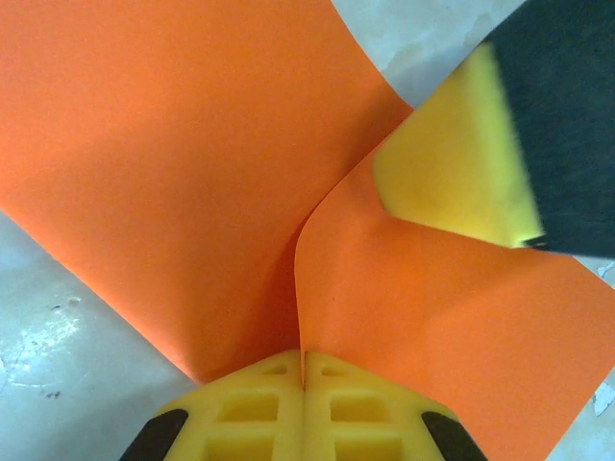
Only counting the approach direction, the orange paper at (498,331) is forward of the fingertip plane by 1 in.
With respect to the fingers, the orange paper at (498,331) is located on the right.
